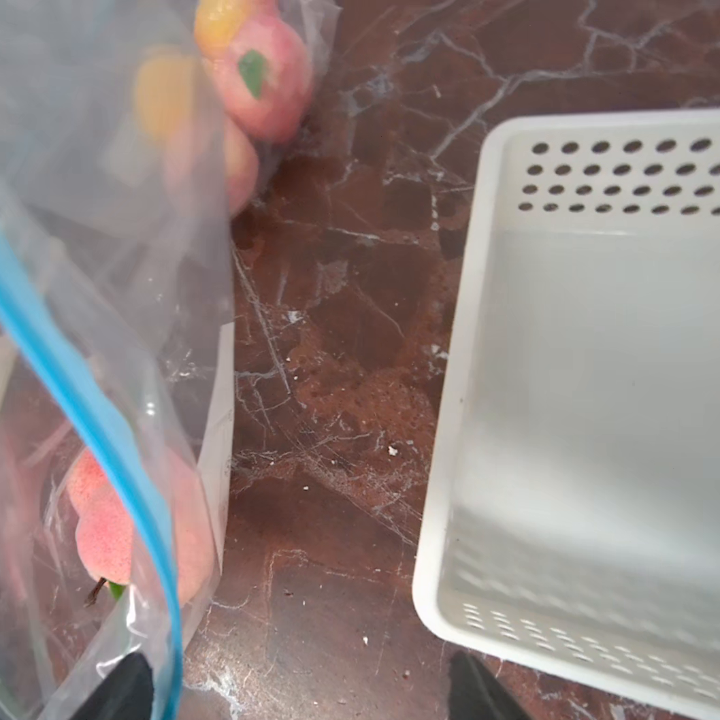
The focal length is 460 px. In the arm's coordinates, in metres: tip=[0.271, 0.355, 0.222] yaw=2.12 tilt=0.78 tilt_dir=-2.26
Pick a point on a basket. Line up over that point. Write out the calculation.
Basket: at (694, 525)
Spot straight below the gripper: (400, 586)
Offset right in the picture ≈ 0.162 m
Offset up in the picture ≈ 0.035 m
Picture right, in the arm's axes = (cos(yaw), sin(yaw)) = (cos(2.12), sin(2.12)) = (-0.522, 0.853)
Picture up, in the arm's axes = (-sin(yaw), cos(yaw)) = (-0.853, -0.522)
Move = offset right * picture right + offset up * picture up = 0.162 * (-0.522, 0.853) + 0.035 * (-0.853, -0.522) = (-0.114, 0.120) m
Goal = tip + move = (0.271, 0.355) + (-0.114, 0.120) = (0.157, 0.475) m
Distance to move = sqrt((-0.114)^2 + 0.120^2) = 0.166 m
Lined up to begin with (within 0.02 m)? 0.166 >= 0.02, so no
